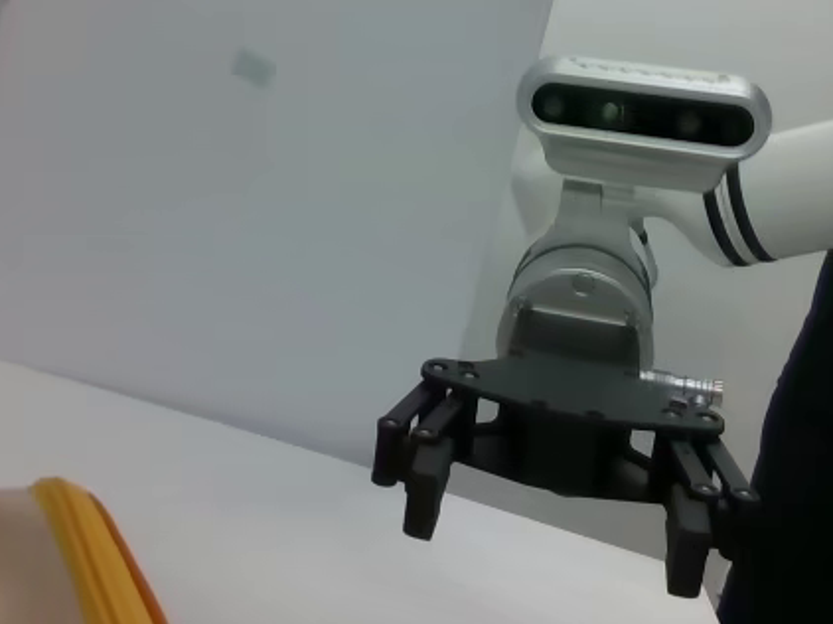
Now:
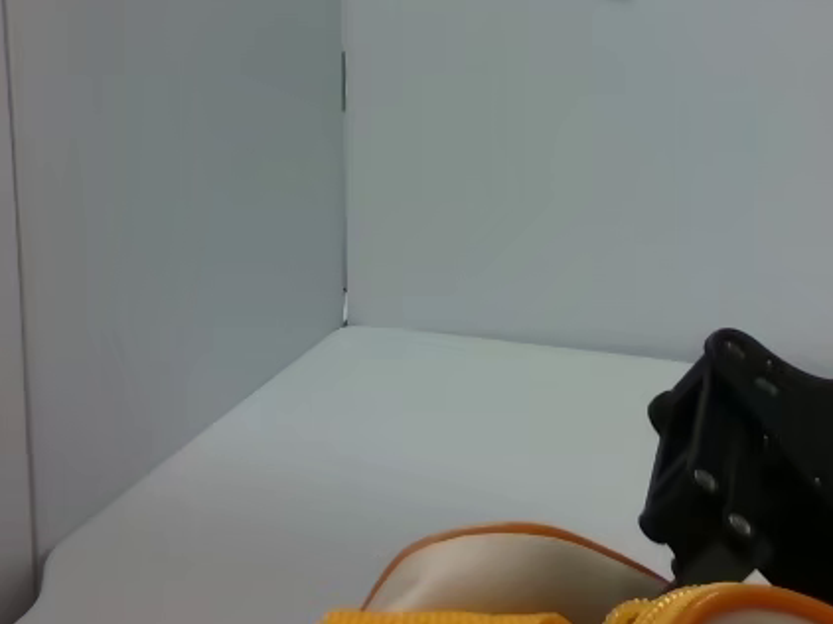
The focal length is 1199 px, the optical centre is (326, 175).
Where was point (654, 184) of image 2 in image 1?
[250, 260]
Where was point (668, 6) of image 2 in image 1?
[293, 102]
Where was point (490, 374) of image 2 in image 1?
[55, 409]
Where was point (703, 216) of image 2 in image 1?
[286, 298]
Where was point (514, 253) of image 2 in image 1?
[110, 301]
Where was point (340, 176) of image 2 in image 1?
out of view
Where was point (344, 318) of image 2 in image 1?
out of view
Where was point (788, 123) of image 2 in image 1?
[372, 229]
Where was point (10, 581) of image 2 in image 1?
out of view
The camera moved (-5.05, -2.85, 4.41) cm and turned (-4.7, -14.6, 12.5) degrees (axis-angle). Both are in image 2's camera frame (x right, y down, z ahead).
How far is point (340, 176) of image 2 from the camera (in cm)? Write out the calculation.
Match in image 1: out of view, so can't triangulate
Depth by eye ≈ 90.4 cm
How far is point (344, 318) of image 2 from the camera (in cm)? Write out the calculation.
Match in image 1: out of view, so can't triangulate
Depth by eye ≈ 92.8 cm
